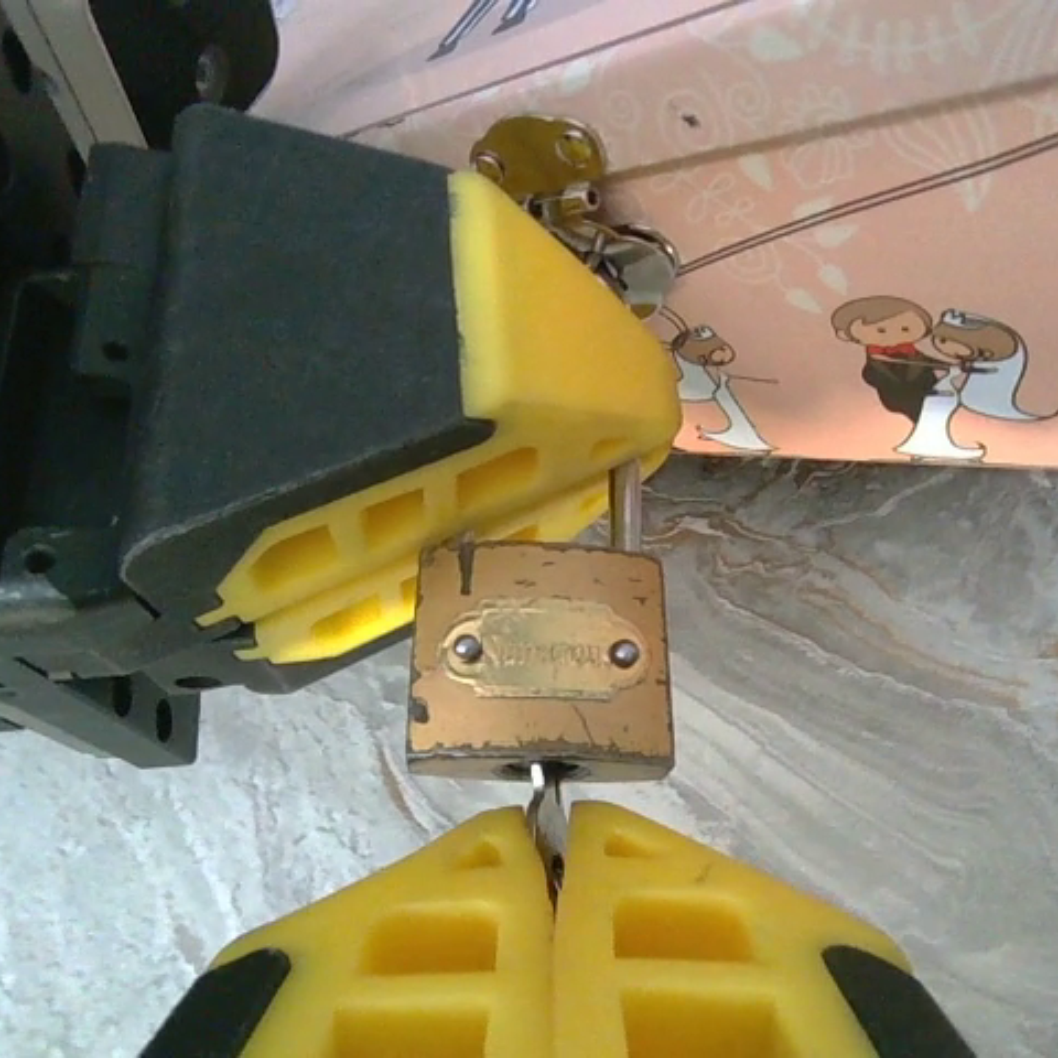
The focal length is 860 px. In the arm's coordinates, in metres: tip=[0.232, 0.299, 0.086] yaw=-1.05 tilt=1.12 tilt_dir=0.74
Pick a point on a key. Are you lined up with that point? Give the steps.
Key: at (541, 801)
Spot straight below the gripper: (724, 959)
Offset right in the image ≈ 0.002 m
Offset up in the image ≈ 0.003 m
Image right, in the arm's axes = (cos(yaw), sin(yaw)) = (cos(-1.05), sin(-1.05)) = (0.498, -0.867)
Image up, in the arm's axes = (-sin(yaw), cos(yaw)) = (0.867, 0.498)
Move = offset right × image right + offset up × image up = 0.002 × (0.498, -0.867) + 0.003 × (0.867, 0.498) = (0.004, 0.000) m
Goal = tip + move = (0.232, 0.299) + (0.004, 0.000) = (0.236, 0.299) m
Length of the move = √(0.004² + 0.000²) = 0.004 m
Lined up (within 0.02 m)? 0.004 < 0.02, so yes
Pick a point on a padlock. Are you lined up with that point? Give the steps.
Padlock: at (541, 662)
Spot straight below the gripper: (724, 959)
Offset right in the image ≈ 0.006 m, ignoring height (the point only appears left of the landing spot because of the viewpoint)
Offset up in the image ≈ 0.015 m
Image right, in the arm's axes = (cos(yaw), sin(yaw)) = (cos(-1.05), sin(-1.05)) = (0.498, -0.867)
Image up, in the arm's axes = (-sin(yaw), cos(yaw)) = (0.867, 0.498)
Move = offset right × image right + offset up × image up = 0.006 × (0.498, -0.867) + 0.015 × (0.867, 0.498) = (0.016, 0.002) m
Goal = tip + move = (0.232, 0.299) + (0.016, 0.002) = (0.248, 0.301) m
Length of the move = √(0.016² + 0.002²) = 0.016 m
Lined up (within 0.02 m)? 0.016 < 0.02, so yes
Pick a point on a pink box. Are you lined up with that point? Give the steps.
Pink box: at (942, 199)
Spot straight below the gripper: (724, 959)
Offset right in the image ≈ 0.058 m
Offset up in the image ≈ 0.061 m
Image right, in the arm's axes = (cos(yaw), sin(yaw)) = (cos(-1.05), sin(-1.05)) = (0.498, -0.867)
Image up, in the arm's axes = (-sin(yaw), cos(yaw)) = (0.867, 0.498)
Move = offset right × image right + offset up × image up = 0.058 × (0.498, -0.867) + 0.061 × (0.867, 0.498) = (0.082, -0.020) m
Goal = tip + move = (0.232, 0.299) + (0.082, -0.020) = (0.314, 0.279) m
Length of the move = √(0.082² + (-0.020)²) = 0.084 m
Lined up (within 0.02 m)? 0.084 ≥ 0.02, so no
